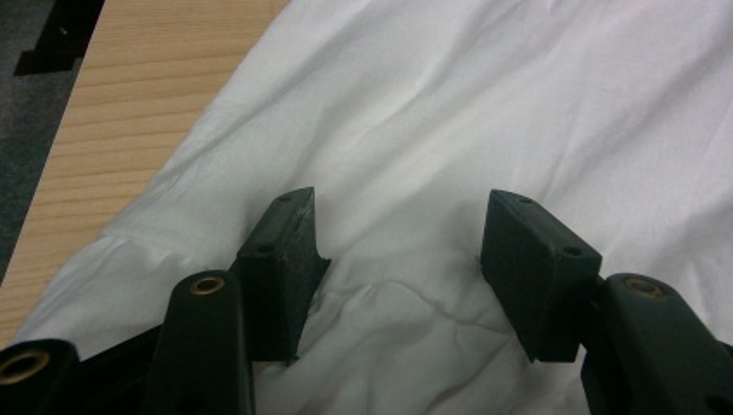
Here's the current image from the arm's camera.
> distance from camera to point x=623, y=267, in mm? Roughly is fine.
Seen from the camera, point x=623, y=267 lies at a depth of 95 mm.
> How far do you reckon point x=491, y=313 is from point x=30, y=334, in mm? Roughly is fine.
Point x=30, y=334 lies at a distance from point x=491, y=313 of about 106 mm.
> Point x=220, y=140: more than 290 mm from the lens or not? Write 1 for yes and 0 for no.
0
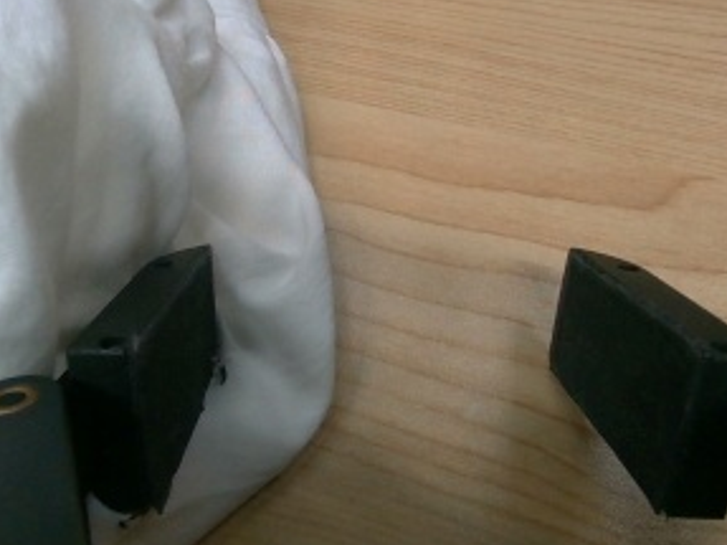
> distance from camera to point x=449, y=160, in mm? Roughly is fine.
Seen from the camera, point x=449, y=160 lies at a depth of 140 mm.
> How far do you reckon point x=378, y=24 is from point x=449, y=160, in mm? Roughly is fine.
Point x=449, y=160 lies at a distance from point x=378, y=24 of about 56 mm.
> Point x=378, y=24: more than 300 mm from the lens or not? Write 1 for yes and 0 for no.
0
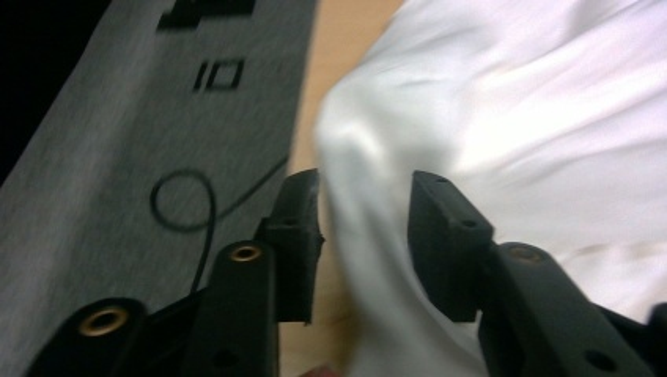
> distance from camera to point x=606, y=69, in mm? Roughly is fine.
Seen from the camera, point x=606, y=69 lies at a depth of 169 mm.
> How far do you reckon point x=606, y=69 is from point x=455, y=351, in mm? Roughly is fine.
Point x=455, y=351 lies at a distance from point x=606, y=69 of about 162 mm.
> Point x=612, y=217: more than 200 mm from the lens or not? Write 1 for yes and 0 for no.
0
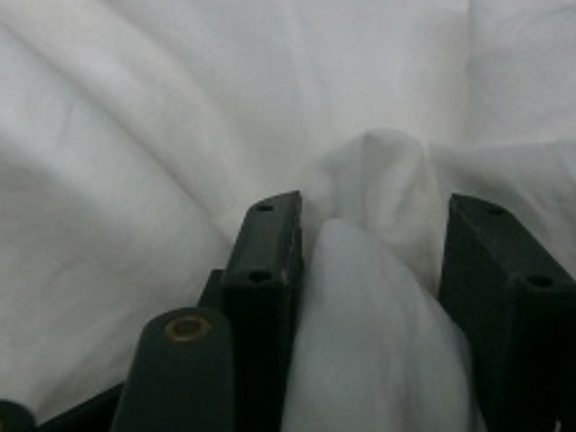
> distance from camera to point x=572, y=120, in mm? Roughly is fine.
Seen from the camera, point x=572, y=120 lies at a depth of 119 mm.
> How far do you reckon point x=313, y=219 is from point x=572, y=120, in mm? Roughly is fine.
Point x=572, y=120 lies at a distance from point x=313, y=219 of about 62 mm.
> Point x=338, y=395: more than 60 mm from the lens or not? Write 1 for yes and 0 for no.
1
